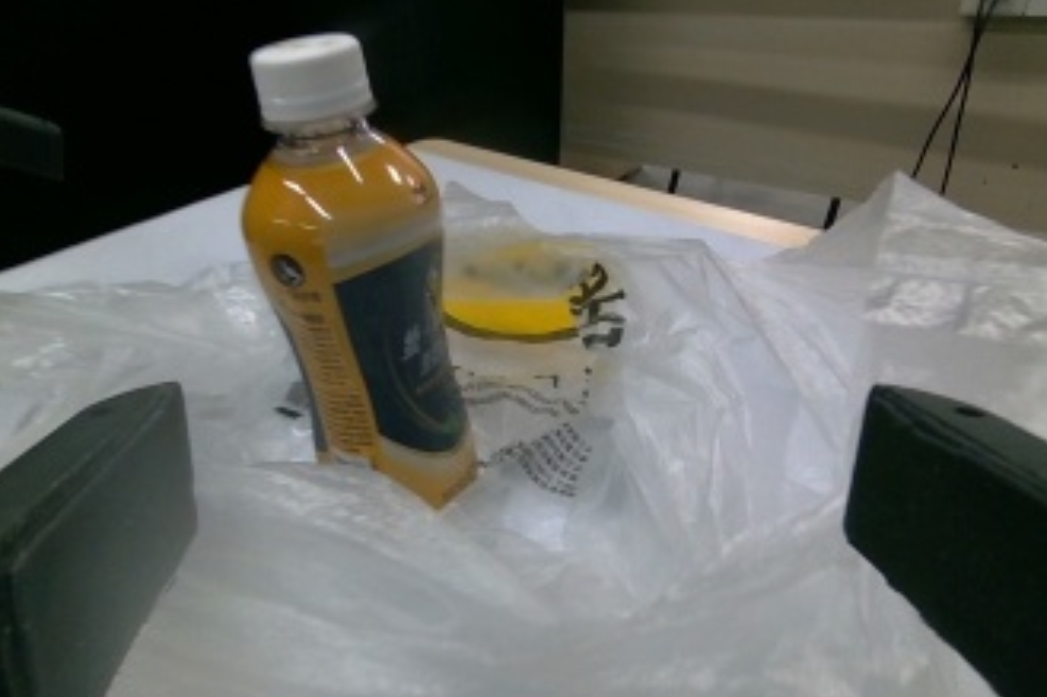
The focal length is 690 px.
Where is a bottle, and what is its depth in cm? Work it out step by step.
Pixel: (364, 281)
Edge pixels: (262, 285), (439, 261)
Span in pixels = √((439 - 262)² + (285 - 261)²) = 179 px
Real span ≈ 5.2 cm
Distance from the camera = focal length · real span / span in pixels = 690 · 5.2 / 179 = 20.0 cm
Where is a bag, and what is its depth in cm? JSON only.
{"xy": [498, 615], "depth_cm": 21.6}
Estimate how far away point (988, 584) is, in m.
0.07
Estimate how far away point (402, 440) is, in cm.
22.7
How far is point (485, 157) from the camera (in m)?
0.65
